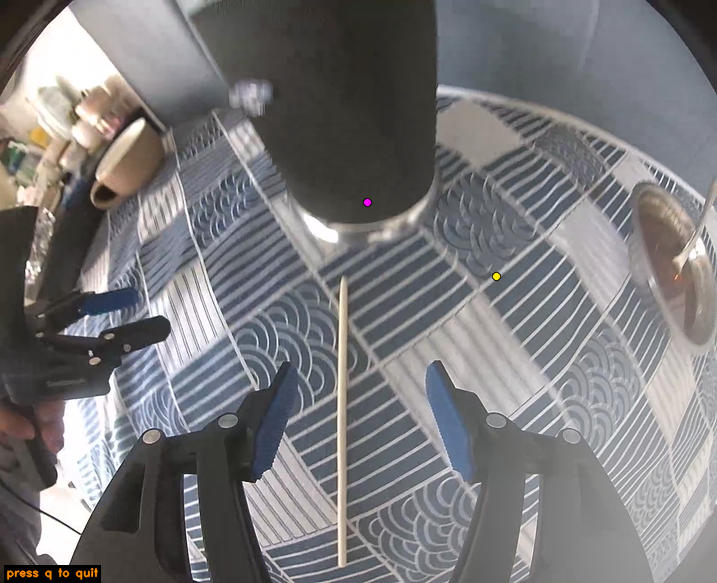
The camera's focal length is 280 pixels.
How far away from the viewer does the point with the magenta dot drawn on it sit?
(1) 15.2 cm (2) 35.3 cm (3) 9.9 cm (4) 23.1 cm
(1) 15.2 cm
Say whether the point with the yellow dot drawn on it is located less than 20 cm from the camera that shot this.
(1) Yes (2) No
(1) Yes
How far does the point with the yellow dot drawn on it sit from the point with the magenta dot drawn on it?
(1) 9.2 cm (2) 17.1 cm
(1) 9.2 cm
